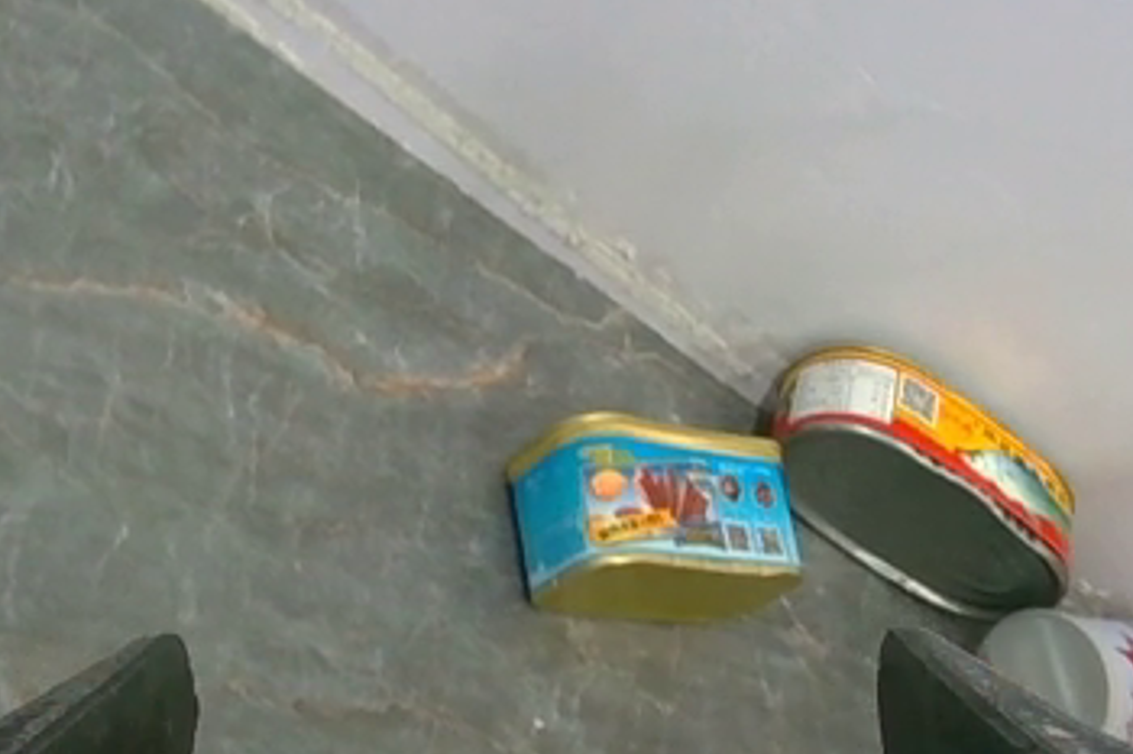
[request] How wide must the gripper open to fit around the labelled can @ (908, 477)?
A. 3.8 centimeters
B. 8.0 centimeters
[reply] B
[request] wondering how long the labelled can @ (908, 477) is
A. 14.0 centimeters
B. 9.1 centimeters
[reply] A
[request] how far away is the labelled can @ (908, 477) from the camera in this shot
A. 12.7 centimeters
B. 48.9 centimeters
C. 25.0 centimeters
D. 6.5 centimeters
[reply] B
